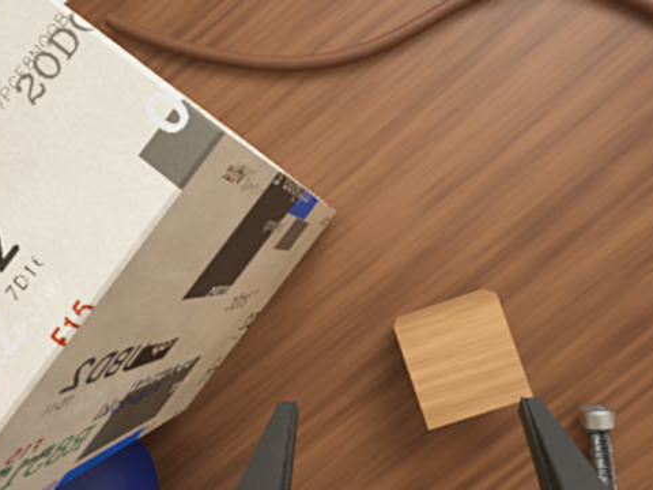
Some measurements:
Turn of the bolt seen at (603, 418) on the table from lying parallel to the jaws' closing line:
86°
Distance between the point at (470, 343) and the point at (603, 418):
6.3 centimeters
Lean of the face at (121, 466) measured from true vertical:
14°
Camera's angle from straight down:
9°
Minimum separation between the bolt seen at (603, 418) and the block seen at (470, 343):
2.6 centimeters
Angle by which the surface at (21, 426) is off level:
90°
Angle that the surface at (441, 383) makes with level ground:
0°
